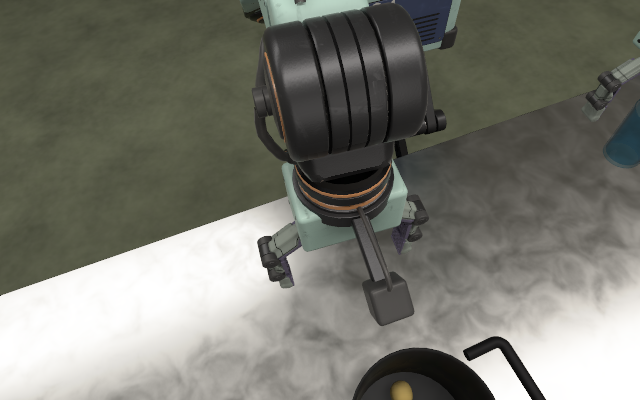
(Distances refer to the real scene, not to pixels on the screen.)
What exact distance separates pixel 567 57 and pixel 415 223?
245.2 centimetres

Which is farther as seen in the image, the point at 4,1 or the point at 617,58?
the point at 4,1

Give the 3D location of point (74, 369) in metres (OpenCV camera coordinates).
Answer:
(-0.429, 0.296, 0.727)

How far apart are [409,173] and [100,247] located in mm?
1511

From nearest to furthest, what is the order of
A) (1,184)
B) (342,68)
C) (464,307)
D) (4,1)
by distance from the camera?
(342,68) < (464,307) < (1,184) < (4,1)

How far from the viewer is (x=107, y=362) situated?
731 millimetres

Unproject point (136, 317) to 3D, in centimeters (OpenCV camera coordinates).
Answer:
(-33.9, 21.7, 77.0)

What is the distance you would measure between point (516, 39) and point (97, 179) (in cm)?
238.4

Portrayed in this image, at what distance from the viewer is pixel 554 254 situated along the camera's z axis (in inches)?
31.07

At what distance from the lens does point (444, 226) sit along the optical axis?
83.2cm

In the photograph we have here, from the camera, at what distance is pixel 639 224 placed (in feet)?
2.663

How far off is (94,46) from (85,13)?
37.3 cm

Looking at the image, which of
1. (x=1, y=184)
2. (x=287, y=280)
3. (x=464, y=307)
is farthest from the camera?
(x=1, y=184)

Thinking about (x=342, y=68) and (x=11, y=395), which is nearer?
(x=342, y=68)

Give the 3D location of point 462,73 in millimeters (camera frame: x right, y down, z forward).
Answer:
(776, -689, 2268)

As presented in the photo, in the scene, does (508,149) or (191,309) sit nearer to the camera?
(191,309)

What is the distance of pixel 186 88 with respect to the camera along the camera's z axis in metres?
2.324

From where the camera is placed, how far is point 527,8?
8.280 feet

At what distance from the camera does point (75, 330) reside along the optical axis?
76.3 centimetres

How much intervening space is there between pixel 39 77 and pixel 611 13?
3385 mm

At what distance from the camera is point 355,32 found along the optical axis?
18.6 cm

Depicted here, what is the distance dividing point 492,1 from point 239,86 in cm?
165.0

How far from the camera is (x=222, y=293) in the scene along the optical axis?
0.785 metres
